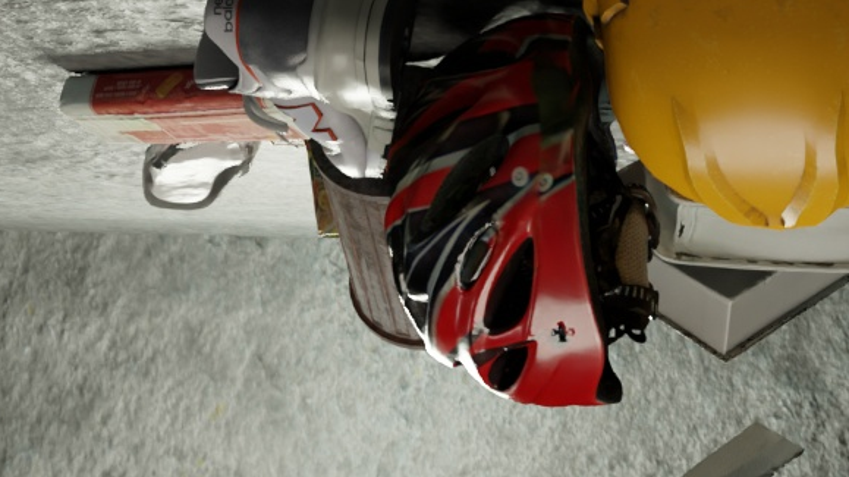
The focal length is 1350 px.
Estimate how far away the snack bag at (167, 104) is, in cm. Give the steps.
Edge pixels: (60, 96), (302, 138)
Actual size: about 19.0 cm
Size in the image = sqrt((302 - 60)^2 + (138 - 96)^2) = 246 px
Depth = focal length * actual size / size in the image = 1350 * 19.0 / 246 = 104.3 cm
